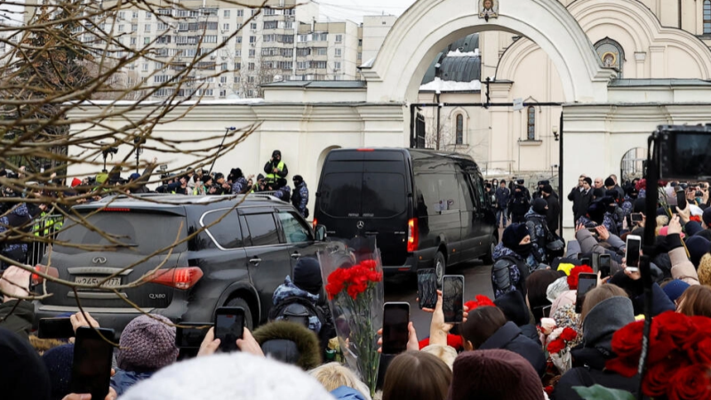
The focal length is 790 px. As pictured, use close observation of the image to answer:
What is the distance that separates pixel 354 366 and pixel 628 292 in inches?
91.2

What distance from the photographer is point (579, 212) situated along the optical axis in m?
19.0

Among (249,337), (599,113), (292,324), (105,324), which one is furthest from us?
(599,113)

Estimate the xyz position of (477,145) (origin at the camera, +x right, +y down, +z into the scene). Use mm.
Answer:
(10564, -4725, 68562)

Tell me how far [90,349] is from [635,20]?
53893mm

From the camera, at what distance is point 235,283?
28.4 ft

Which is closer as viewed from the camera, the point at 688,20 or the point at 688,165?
the point at 688,165

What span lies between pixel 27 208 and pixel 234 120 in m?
10.3

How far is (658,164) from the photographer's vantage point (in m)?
2.32

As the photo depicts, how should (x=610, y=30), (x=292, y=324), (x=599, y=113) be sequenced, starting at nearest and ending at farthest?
(x=292, y=324) → (x=599, y=113) → (x=610, y=30)

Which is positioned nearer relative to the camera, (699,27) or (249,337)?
(249,337)

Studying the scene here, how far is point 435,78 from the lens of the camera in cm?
7219

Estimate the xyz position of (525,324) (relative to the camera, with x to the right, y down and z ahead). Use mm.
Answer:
(1412, 1028, 6578)

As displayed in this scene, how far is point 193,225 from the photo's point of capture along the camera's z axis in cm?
837

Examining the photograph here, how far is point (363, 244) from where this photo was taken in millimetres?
7184

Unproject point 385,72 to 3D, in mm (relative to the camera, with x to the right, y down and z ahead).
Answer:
(832, -3565, 22172)

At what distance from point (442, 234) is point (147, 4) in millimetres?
10902

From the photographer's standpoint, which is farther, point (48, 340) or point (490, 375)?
point (48, 340)

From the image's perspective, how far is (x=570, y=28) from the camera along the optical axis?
2122 centimetres

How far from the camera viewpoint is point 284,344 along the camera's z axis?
4234 mm

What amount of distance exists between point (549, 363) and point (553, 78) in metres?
51.1

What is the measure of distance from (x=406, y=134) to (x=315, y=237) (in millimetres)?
12261

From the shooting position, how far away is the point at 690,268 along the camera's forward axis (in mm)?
6203
